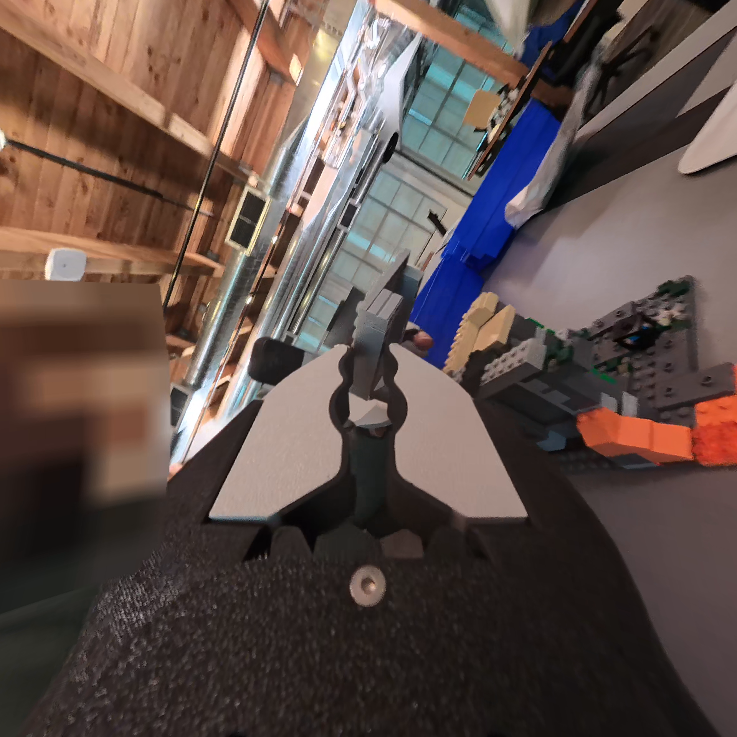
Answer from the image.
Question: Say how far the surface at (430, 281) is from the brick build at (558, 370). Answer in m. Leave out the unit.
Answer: 0.645

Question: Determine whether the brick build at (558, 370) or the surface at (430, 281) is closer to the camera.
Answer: brick build at (558, 370)

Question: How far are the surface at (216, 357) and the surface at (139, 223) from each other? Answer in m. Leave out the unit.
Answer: 1.748

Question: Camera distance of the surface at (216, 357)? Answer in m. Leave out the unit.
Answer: 4.232

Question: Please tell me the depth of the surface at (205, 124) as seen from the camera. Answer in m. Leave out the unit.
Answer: 3.197

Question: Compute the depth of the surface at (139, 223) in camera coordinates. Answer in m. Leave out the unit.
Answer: 3.090

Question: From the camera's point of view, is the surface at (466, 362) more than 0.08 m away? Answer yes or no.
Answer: Yes

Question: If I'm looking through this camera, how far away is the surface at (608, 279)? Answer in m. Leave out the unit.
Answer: 0.272

